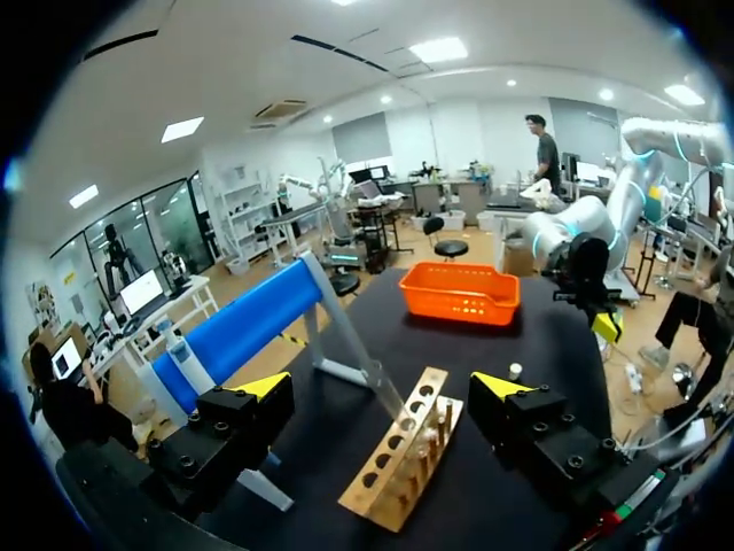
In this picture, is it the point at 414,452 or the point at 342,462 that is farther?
the point at 342,462

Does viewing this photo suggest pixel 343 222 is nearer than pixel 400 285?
No

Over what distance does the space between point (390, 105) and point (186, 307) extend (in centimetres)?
544.3

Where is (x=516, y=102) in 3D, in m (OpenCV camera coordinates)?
(2.718, -3.641, 3.179)

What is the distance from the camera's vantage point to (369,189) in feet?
8.44

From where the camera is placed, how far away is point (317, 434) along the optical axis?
364 millimetres

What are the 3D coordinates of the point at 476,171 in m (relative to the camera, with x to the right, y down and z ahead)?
(1.552, -1.837, 3.344)

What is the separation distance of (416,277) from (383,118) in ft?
18.45

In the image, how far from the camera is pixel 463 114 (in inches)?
148.14

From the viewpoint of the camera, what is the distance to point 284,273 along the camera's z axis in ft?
1.05

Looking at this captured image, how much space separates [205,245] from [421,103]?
585.0cm

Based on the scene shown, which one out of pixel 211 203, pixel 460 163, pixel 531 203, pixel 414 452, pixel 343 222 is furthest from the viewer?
pixel 460 163

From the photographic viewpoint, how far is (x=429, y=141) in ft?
14.94

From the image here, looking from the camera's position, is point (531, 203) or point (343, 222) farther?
point (343, 222)

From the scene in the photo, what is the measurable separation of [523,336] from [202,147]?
17.020 ft

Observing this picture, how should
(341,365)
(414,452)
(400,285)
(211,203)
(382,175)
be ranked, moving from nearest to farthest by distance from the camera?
(414,452) < (341,365) < (400,285) < (211,203) < (382,175)

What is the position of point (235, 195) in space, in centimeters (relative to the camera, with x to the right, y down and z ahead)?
(-274.2, -175.3, 385.1)

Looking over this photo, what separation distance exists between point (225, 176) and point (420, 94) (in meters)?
4.00

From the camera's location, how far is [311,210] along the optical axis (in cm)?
322.3

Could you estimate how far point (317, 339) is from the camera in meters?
0.47

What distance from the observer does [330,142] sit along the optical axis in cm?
570.4

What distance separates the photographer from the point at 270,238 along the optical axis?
10.914 feet

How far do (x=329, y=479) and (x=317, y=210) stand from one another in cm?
333.3
